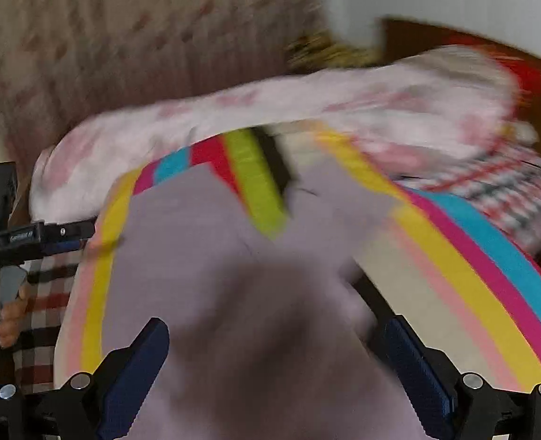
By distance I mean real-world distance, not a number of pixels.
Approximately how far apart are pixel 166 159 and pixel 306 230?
296mm

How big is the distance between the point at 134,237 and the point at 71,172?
20.99 inches

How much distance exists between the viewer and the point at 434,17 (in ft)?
3.661

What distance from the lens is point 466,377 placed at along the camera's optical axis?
61 millimetres

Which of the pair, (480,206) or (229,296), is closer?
(229,296)

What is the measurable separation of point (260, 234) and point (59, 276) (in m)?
0.506

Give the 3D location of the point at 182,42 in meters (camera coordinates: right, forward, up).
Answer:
(-0.542, 1.512, 1.109)

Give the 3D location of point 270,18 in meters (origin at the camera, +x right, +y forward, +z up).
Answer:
(-0.011, 1.620, 1.353)

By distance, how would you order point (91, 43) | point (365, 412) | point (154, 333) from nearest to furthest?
point (154, 333) → point (365, 412) → point (91, 43)

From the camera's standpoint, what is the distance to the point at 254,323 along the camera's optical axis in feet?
0.793

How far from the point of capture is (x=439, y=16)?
42.56 inches

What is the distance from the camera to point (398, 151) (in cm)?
67.8

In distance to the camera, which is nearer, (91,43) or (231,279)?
(231,279)

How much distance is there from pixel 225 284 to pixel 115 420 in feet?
0.714

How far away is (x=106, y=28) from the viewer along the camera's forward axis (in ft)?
4.105

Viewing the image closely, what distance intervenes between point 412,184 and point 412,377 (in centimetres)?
71.4

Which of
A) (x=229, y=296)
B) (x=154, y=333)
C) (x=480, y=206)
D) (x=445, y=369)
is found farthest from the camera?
(x=480, y=206)

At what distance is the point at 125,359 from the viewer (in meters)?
0.075

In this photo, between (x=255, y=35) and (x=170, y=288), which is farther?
(x=255, y=35)

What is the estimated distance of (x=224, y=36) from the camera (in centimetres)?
158.6

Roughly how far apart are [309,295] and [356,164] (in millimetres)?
253

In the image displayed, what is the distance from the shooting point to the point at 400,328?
9.1 centimetres

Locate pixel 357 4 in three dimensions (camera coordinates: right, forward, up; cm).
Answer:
(59.8, 159.6, 155.2)
